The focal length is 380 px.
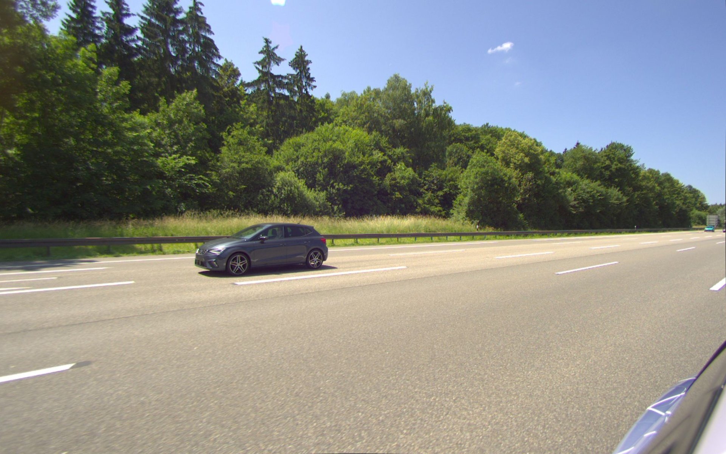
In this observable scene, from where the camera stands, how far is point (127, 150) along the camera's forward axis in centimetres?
2792

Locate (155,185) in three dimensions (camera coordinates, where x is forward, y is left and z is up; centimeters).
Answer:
(2726, 1467, 263)

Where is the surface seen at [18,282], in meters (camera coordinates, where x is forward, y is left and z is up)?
(8.92, 8.08, -1.35)

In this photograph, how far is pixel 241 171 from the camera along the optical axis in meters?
34.9

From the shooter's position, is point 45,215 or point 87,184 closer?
point 45,215

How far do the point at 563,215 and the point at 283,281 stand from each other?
60695 millimetres

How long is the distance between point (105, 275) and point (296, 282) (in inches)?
215

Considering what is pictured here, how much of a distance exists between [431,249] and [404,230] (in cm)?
1246

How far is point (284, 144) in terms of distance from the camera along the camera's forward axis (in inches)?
1748

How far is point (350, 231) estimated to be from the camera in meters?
29.0

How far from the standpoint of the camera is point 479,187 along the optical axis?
1816 inches

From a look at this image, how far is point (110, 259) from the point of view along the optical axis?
1461cm

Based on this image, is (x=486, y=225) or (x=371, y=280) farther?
(x=486, y=225)

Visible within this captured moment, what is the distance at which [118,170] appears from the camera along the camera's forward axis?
27.4 m

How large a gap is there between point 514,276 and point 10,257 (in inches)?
686

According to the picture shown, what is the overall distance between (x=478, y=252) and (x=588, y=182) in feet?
172

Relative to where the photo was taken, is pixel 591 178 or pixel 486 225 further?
pixel 591 178

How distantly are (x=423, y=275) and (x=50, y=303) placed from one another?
832cm

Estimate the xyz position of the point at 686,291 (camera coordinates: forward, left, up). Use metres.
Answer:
(8.39, -7.35, -1.48)

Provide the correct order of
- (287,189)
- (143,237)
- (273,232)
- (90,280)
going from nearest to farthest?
(90,280) → (273,232) → (143,237) → (287,189)

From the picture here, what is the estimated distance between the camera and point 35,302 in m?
6.65

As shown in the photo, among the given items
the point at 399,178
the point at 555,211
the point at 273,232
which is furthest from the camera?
the point at 555,211

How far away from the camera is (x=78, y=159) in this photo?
2921cm
